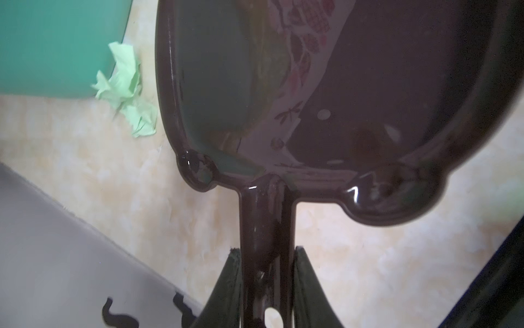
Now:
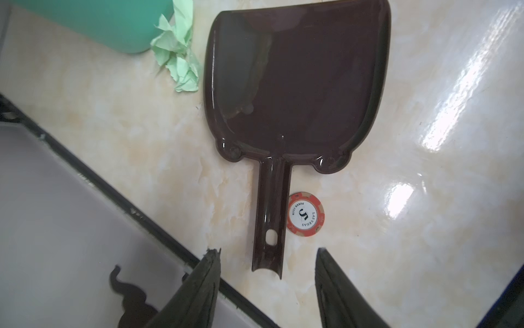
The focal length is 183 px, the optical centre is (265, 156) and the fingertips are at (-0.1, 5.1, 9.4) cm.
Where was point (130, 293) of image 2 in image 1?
[123, 324]
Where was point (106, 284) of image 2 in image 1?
[98, 318]
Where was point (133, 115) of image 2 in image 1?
[99, 158]
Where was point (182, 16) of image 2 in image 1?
[124, 64]
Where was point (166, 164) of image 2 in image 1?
[138, 205]
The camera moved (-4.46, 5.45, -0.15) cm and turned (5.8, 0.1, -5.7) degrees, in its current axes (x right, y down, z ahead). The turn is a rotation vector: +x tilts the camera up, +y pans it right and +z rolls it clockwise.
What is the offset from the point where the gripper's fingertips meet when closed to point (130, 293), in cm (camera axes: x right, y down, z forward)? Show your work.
Match in image 1: (123, 324)
Lens distortion: small, but non-square pixels can throw off triangulation
Depth ~ 21.7 cm
Right of the camera ~ -16.0 cm
Down from the camera ~ 15.3 cm
From the fingertips = (right, down, depth) - fingertips = (-16.0, 15.3, 21.7) - (-0.1, 5.1, 9.4) = (-15.9, 10.2, 12.3) cm
Between the fingers? no
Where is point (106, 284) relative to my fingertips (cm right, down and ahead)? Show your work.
Match in image 1: (98, 318)
Lens distortion: small, but non-square pixels can throw off triangulation
Depth ~ 21.4 cm
Right of the camera ~ -18.6 cm
Down from the camera ~ 14.0 cm
From the fingertips = (right, down, depth) - fingertips = (-18.6, 14.0, 21.4) - (-0.1, 5.1, 9.4) = (-18.5, 8.9, 12.0) cm
Between the fingers? no
